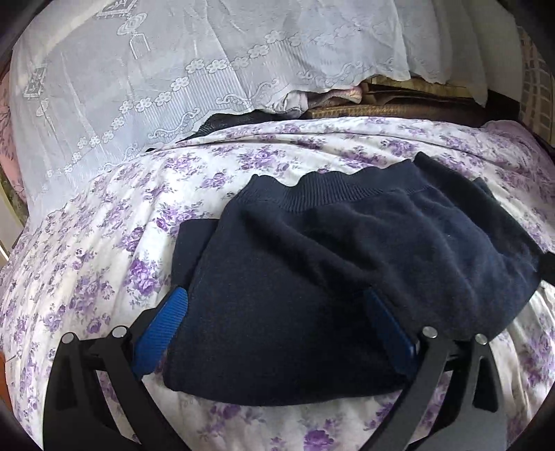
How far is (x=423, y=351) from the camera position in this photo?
56 mm

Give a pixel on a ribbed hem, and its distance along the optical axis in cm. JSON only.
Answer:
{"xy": [347, 194], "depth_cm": 20.4}

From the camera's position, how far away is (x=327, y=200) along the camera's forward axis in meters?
0.204

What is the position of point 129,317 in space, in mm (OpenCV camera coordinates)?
(-128, 78, 144)

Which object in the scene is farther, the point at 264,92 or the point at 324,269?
the point at 264,92

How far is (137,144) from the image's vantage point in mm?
519

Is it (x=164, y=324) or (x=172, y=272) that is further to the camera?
(x=172, y=272)

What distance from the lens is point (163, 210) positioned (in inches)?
10.19

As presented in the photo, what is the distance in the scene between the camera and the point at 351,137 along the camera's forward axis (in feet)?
1.015

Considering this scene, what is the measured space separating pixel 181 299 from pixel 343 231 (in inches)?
4.87

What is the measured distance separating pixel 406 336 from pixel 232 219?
0.166 metres

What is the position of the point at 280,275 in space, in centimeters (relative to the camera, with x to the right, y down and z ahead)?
(0.4, 3.3, 15.0)

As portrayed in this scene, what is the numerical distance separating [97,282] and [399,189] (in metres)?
0.343

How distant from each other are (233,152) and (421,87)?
582mm

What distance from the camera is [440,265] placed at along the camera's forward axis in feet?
0.363

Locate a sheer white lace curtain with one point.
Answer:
(138, 86)

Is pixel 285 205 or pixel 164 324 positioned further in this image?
pixel 285 205

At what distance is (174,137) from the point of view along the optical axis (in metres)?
0.532

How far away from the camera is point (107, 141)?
0.479 meters
